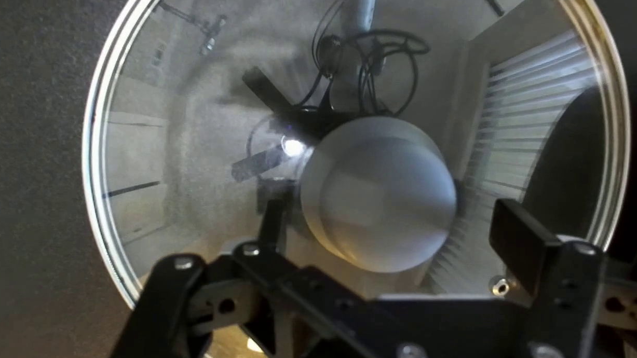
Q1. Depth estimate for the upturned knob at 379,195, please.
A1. around 0.146 metres

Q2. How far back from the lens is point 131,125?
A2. around 0.183 metres

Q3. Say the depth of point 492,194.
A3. around 0.202 metres

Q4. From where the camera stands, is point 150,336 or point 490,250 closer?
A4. point 150,336

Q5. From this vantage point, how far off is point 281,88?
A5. around 0.191 metres

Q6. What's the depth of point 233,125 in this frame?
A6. around 0.193 metres

